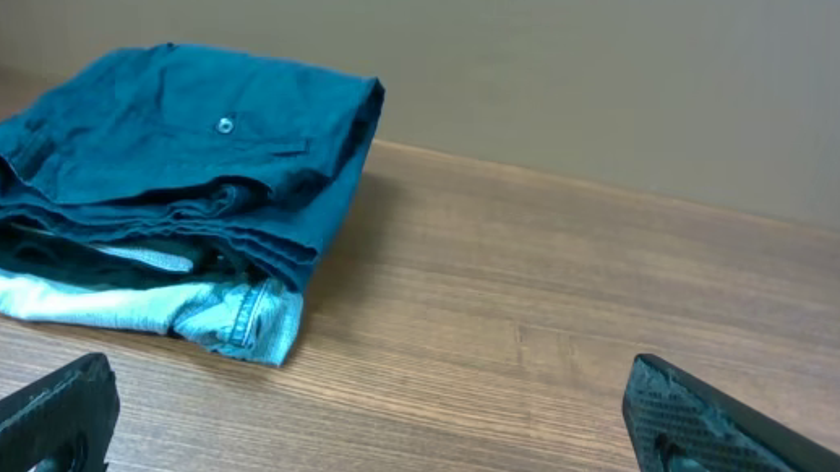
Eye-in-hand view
Along the gripper's pointing direction, the blue fabric at pixel (235, 315) lies ahead of the fingertips by 16.3 centimetres.
Laterally, the blue fabric at pixel (235, 315) lies away from the gripper tips by 7.7 centimetres to the left.
